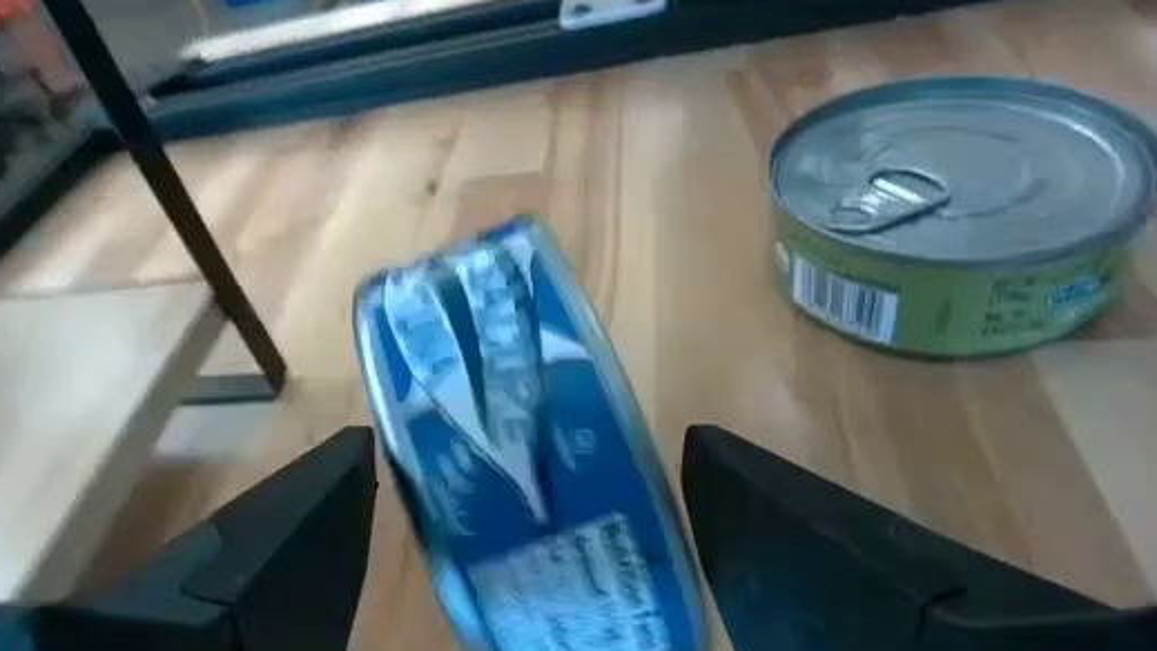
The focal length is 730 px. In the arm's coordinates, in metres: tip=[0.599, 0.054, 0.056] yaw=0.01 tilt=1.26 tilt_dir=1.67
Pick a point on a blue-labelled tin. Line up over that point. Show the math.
Blue-labelled tin: at (524, 496)
Spot straight below the gripper: (540, 462)
Gap right in the image ≈ -0.001 m
Gap up in the image ≈ -0.013 m
Image right, in the arm's axes = (cos(yaw), sin(yaw)) = (cos(0.01), sin(0.01)) = (1.000, 0.010)
Image up, in the arm's axes = (-sin(yaw), cos(yaw)) = (-0.010, 1.000)
Move = gap right · image right + gap up · image up = -0.001 · (1.000, 0.010) + (-0.013) · (-0.010, 1.000) = (-0.001, -0.013) m
Goal = tip + move = (0.599, 0.054) + (-0.001, -0.013) = (0.598, 0.041) m
Length of the move = √((-0.001)² + (-0.013)²) = 0.013 m
Already lined up (within 0.02 m)? 0.013 < 0.02, so yes
